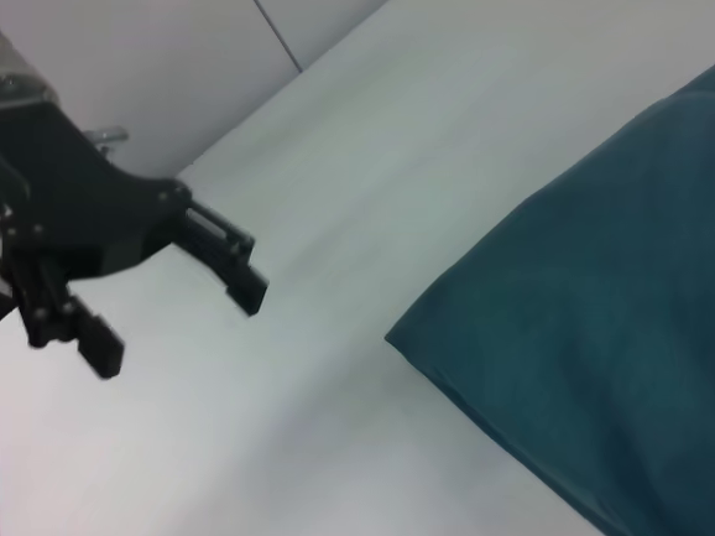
Checking the spot at [647, 520] against the shirt at [596, 354], the farther from the camera turns out to be the shirt at [596, 354].
Checking the spot at [554, 52] against the spot at [344, 94], the farther from the camera turns out to be the spot at [344, 94].
Checking the spot at [622, 62] against the spot at [439, 297], the farther from the camera turns out to be the spot at [622, 62].
The estimated depth of the spot at [533, 84] from the camera is 55.2 centimeters.
Measured in 3D, the distance from the shirt at [596, 354] to the spot at [344, 94] is 48.6 centimeters.
Measured in 3D, the distance from the spot at [189, 332] to the spot at [554, 52] is 34.5 centimeters.
